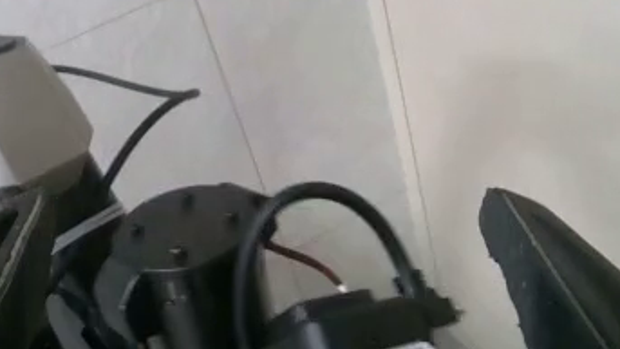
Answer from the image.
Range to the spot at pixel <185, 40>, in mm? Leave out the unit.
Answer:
673
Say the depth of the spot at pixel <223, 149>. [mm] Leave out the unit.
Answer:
744
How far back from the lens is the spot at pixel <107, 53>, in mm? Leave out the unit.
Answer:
644
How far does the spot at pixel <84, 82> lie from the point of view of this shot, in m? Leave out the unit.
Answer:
0.648
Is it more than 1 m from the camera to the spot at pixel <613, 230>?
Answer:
No.
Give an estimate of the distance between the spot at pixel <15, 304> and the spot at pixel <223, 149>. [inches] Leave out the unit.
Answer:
26.1
